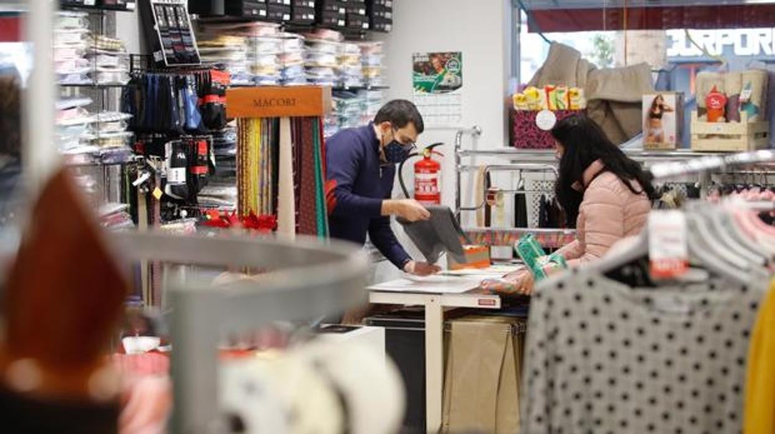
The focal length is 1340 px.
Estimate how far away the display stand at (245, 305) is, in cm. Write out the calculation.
Endpoints: (124, 262), (371, 262)
Actual size ~ 28.7 cm
Size in the image = 371 - 124 = 247 px
Depth = focal length * actual size / size in the image = 1340 * 28.7 / 247 = 155.7 cm
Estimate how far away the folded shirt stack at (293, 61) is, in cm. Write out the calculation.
Endpoints: (292, 33), (293, 84)
Actual size ~ 33.1 cm
Size in the image = sqrt((293 - 292)**2 + (84 - 33)**2) = 51 px
Depth = focal length * actual size / size in the image = 1340 * 33.1 / 51 = 869.7 cm
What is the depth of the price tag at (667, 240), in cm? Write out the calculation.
Endpoints: (666, 210), (669, 279)
Actual size ~ 13.2 cm
Size in the image = sqrt((669 - 666)**2 + (279 - 210)**2) = 69 px
Depth = focal length * actual size / size in the image = 1340 * 13.2 / 69 = 256.3 cm
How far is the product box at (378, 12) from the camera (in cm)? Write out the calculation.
Endpoints: (367, 9), (392, 13)
Actual size ~ 19.3 cm
Size in the image = sqrt((392 - 367)**2 + (13 - 9)**2) = 25 px
Depth = focal length * actual size / size in the image = 1340 * 19.3 / 25 = 1034.5 cm
